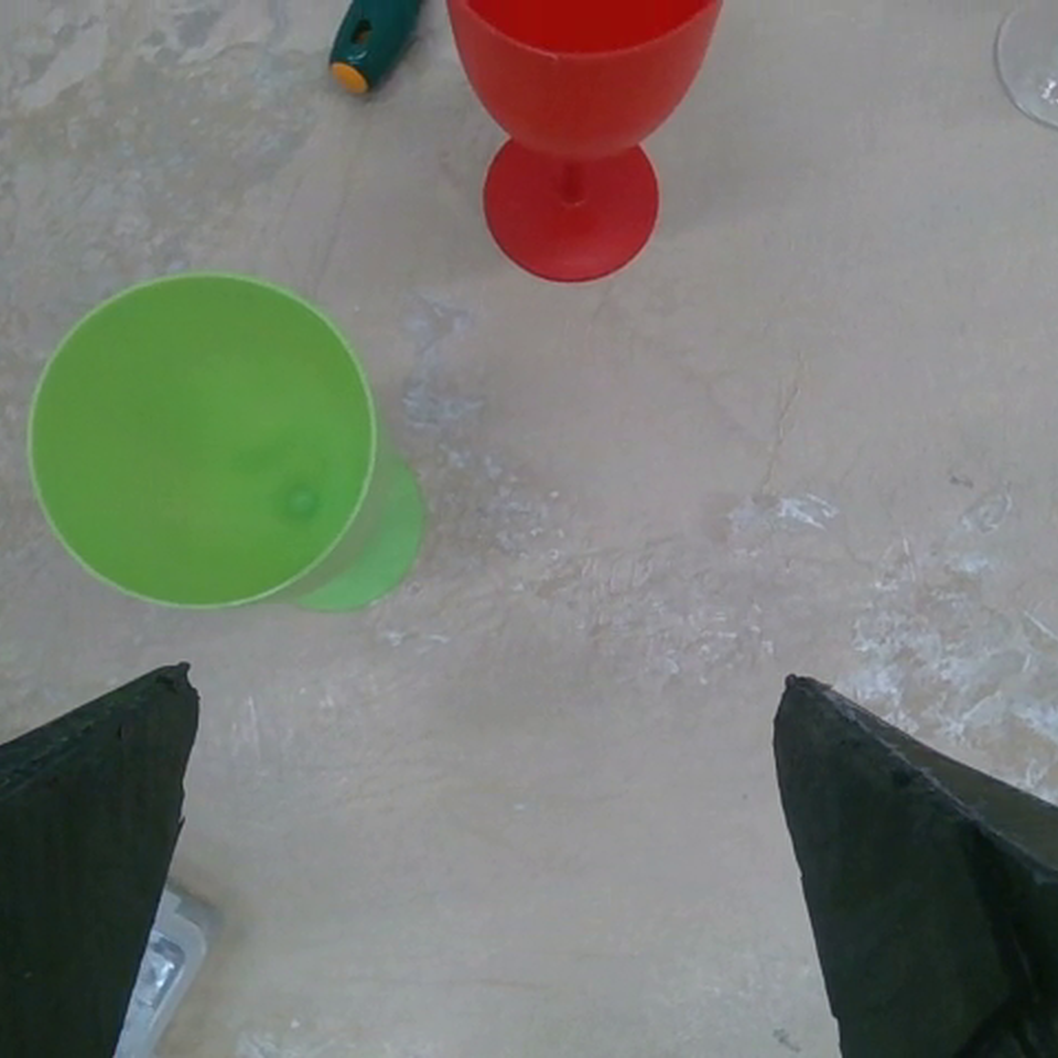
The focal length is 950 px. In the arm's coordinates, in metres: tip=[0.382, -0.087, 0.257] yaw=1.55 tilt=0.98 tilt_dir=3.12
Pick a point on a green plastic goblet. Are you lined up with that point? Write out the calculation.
Green plastic goblet: at (201, 437)
Where the gripper would land, going straight down: (513, 679)
Offset right in the image ≈ -0.094 m
Offset up in the image ≈ 0.074 m
Image right, in the arm's axes = (cos(yaw), sin(yaw)) = (cos(1.55), sin(1.55)) = (0.021, 1.000)
Image up, in the arm's axes = (-sin(yaw), cos(yaw)) = (-1.000, 0.021)
Move = offset right × image right + offset up × image up = -0.094 × (0.021, 1.000) + 0.074 × (-1.000, 0.021) = (-0.076, -0.092) m
Goal = tip + move = (0.382, -0.087) + (-0.076, -0.092) = (0.306, -0.179) m
Length of the move = √((-0.076)² + (-0.092)²) = 0.119 m
Lined up (within 0.02 m)? 0.119 ≥ 0.02, so no
